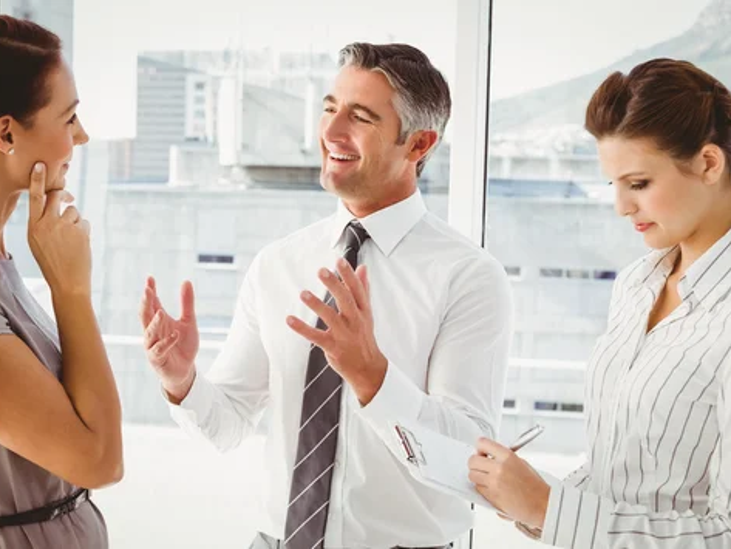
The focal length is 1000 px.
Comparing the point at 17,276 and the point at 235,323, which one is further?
the point at 235,323

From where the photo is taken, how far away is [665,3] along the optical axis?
2796mm

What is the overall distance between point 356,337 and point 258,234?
4.54 ft

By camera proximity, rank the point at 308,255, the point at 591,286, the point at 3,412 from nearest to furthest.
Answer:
the point at 3,412 < the point at 308,255 < the point at 591,286

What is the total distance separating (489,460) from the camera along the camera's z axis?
166 centimetres

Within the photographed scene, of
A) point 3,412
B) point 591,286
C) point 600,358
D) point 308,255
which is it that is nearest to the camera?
point 3,412

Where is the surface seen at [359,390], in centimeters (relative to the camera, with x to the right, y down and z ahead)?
(-1, 21, 182)

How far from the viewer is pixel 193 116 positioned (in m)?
3.05

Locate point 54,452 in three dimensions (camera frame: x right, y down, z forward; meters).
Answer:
(-0.50, 0.28, 1.59)

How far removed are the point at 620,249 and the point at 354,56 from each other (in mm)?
1080

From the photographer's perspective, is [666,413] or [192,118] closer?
[666,413]

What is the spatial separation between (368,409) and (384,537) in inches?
14.8

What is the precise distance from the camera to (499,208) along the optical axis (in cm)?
293

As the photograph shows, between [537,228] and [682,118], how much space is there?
1.21 m

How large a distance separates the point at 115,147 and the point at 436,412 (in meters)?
1.64

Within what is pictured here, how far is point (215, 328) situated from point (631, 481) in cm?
169

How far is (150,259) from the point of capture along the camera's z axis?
3.14 meters

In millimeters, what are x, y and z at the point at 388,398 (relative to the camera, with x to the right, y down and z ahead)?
(42, 223, 1812)

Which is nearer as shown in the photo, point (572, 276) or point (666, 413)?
point (666, 413)

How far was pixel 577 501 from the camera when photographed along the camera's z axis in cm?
162

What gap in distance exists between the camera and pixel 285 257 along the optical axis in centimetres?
228

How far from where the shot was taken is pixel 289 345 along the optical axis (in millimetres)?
2171

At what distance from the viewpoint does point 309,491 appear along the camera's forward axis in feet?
6.72
